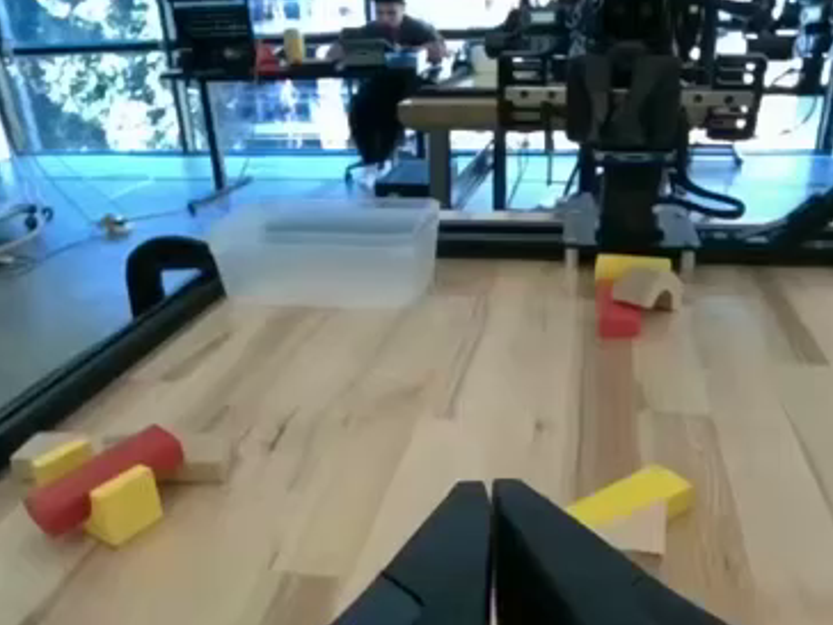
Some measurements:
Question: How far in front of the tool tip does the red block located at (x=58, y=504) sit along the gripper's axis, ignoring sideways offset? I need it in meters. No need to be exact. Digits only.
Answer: 0.22

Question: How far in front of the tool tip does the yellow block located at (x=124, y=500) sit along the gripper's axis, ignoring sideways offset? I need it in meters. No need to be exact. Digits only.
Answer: 0.22

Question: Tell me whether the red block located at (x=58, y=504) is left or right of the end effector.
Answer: left

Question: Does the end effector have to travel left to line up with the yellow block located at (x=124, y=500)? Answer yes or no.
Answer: yes

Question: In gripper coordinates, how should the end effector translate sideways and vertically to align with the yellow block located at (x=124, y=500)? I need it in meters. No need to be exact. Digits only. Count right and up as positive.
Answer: (-0.15, -0.12)

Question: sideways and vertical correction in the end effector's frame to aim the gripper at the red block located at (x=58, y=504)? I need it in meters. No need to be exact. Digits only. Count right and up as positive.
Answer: (-0.18, -0.12)

